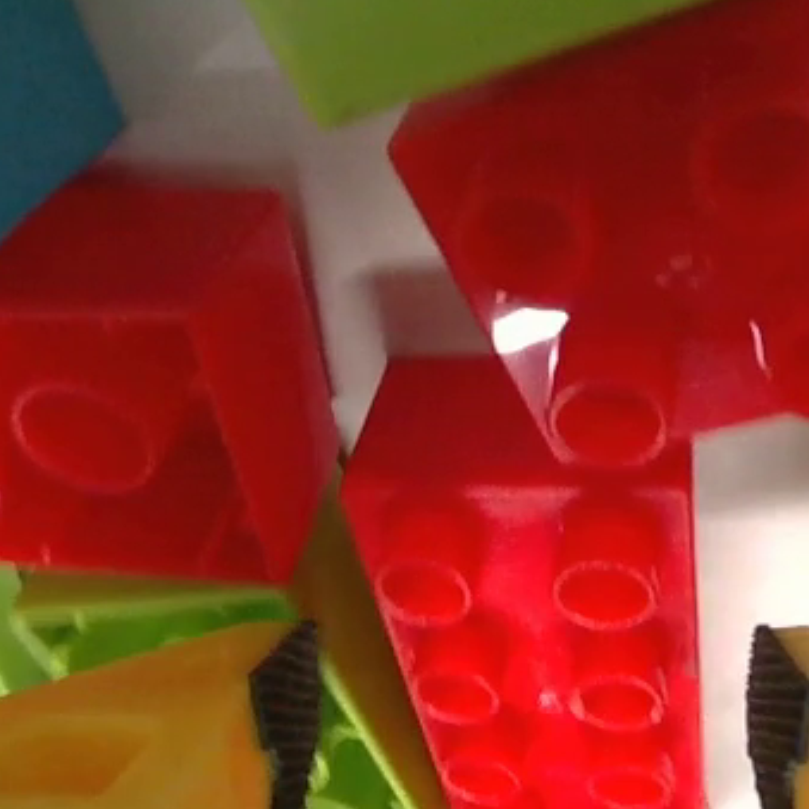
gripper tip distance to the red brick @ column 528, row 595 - 0.4 in.
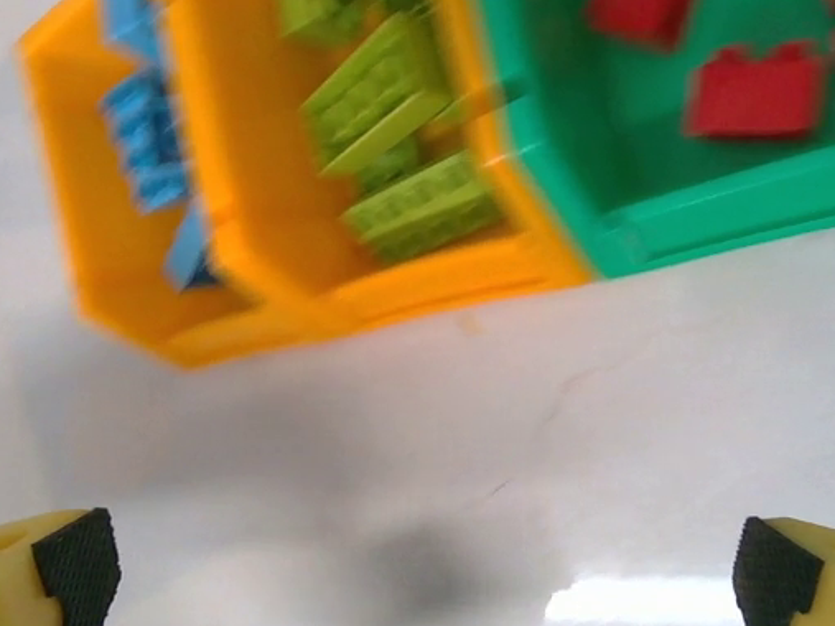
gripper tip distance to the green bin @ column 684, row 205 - 5.2 in.
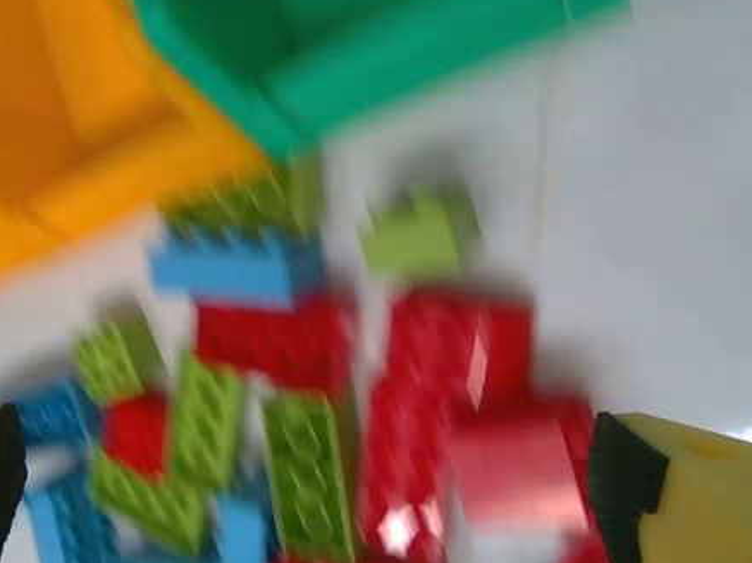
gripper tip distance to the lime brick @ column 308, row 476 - 7.1 in.
